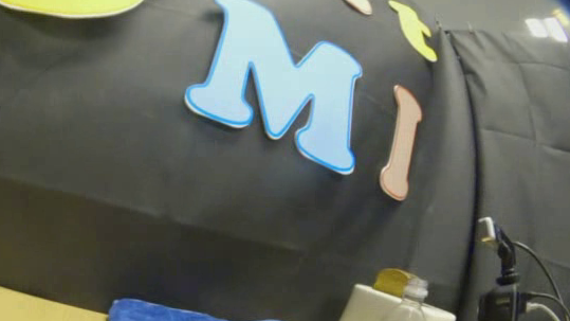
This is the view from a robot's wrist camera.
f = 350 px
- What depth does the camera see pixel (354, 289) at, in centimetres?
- About 65.1 centimetres from the camera.
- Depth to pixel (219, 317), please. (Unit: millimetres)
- 510 millimetres from the camera.
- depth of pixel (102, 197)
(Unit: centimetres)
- 43.1 centimetres.
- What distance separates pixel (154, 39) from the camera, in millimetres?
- Around 522 millimetres.
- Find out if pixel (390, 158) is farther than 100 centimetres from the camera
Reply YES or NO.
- NO
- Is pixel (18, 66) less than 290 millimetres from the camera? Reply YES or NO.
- NO
